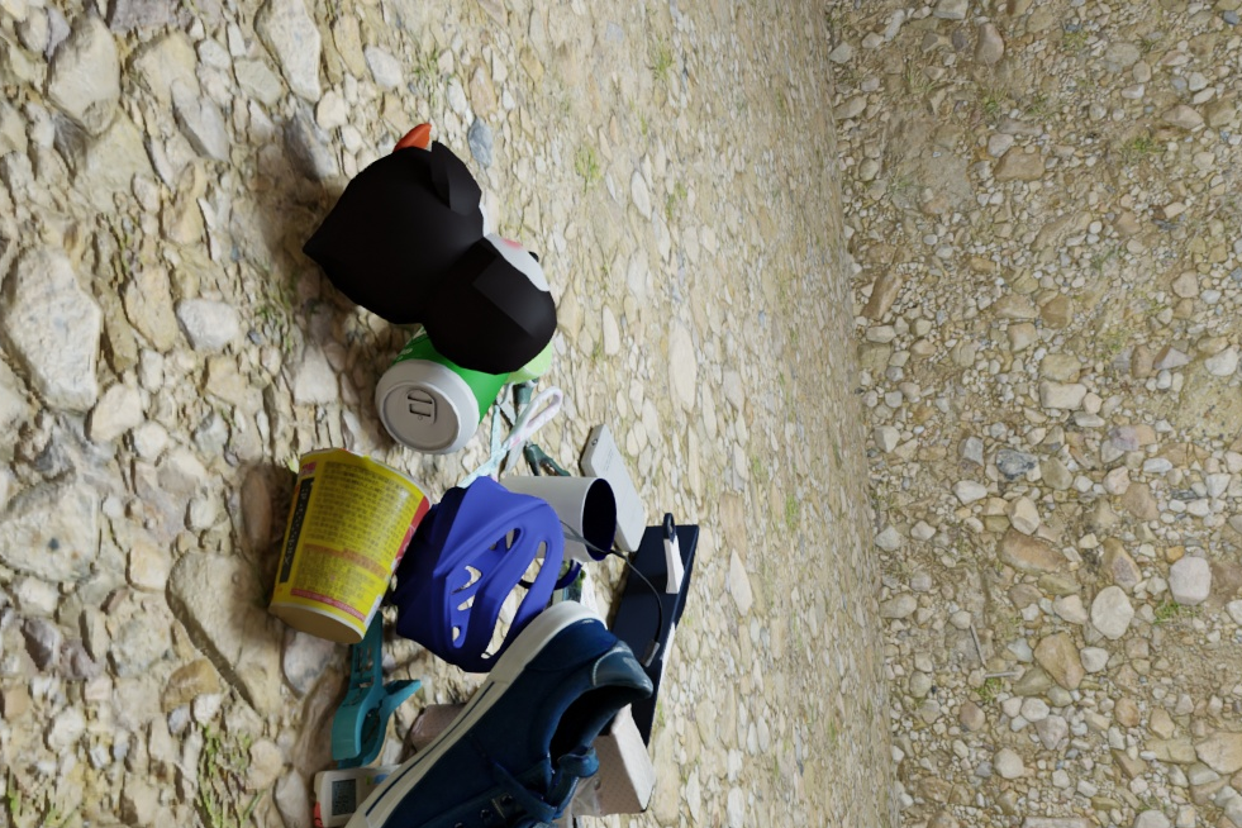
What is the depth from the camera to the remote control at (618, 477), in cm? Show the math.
Opposite edges: (588, 435), (637, 547)
Real size across the line of sight ~ 14.4 cm
Apparent size = sqrt((637 - 588)**2 + (547 - 435)**2) = 122 px
Focal length ~ 1160 px
Depth = focal length * real size / apparent size = 1160 * 14.4 / 122 = 136.9 cm
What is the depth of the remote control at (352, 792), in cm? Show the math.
Opposite edges: (315, 775), (396, 769)
Real size across the line of sight ~ 6.0 cm
Apparent size = sqrt((396 - 315)**2 + (775 - 769)**2) = 81 px
Depth = focal length * real size / apparent size = 1160 * 6.0 / 81 = 85.9 cm
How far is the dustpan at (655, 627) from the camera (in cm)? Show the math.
Opposite edges: (698, 526), (643, 742)
Real size across the line of sight ~ 25.9 cm
Apparent size = sqrt((698 - 643)**2 + (742 - 526)**2) = 223 px
Depth = focal length * real size / apparent size = 1160 * 25.9 / 223 = 134.7 cm
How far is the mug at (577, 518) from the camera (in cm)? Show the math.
Opposite edges: (505, 486), (610, 486)
Real size across the line of sight ~ 9.9 cm
Apparent size = 610 - 505 = 105 px
Depth = focal length * real size / apparent size = 1160 * 9.9 / 105 = 109.4 cm
